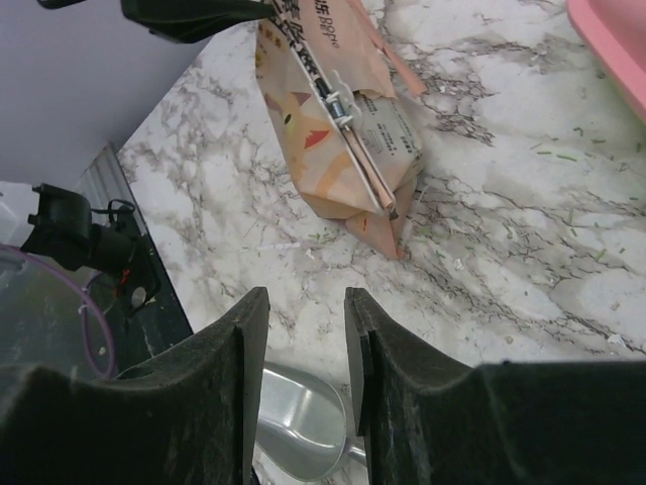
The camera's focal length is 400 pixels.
Camera distance of the spot at pixel (400,207)? Measure in centimeters. 34.6 centimetres.
Of the spot at pixel (112,311) and the spot at pixel (427,117), which is a longer way from the camera? The spot at pixel (112,311).
Tell me the distance from the camera to the spot at pixel (513,263). Measure in centimeters. 32.3 centimetres.
Please compare the spot at pixel (173,301) and the spot at pixel (180,383) and say which is nearer to the camera. The spot at pixel (180,383).
Estimate the distance between the camera and the spot at pixel (498,271). Measure in centimeters. 32.7 centimetres.
Determine the distance from the spot at pixel (400,207) to the spot at pixel (498,271). Measure in centimeters. 9.6 centimetres.
